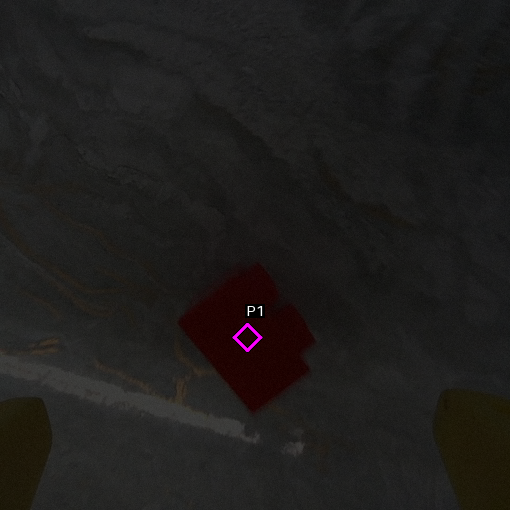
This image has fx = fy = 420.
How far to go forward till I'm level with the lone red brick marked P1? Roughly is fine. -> 2cm.
